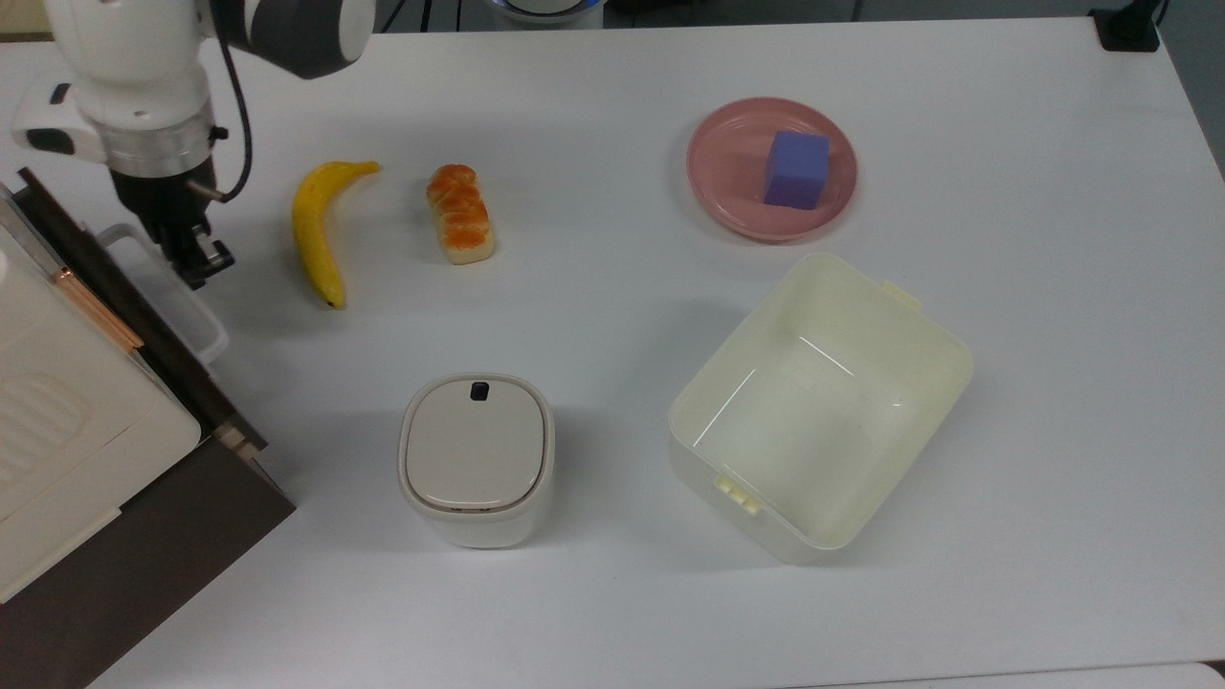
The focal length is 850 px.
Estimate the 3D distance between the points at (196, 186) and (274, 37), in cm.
14.4
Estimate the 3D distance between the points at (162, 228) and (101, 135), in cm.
11.6
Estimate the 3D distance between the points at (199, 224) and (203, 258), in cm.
3.3
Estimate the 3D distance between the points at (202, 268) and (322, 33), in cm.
23.3
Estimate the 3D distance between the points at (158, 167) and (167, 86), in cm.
7.1
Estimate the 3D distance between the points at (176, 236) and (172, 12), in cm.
22.7
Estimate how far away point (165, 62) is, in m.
0.55
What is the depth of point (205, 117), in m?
0.62
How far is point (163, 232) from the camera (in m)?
0.70
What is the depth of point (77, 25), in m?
0.52
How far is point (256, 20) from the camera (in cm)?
58.5
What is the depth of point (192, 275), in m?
0.73
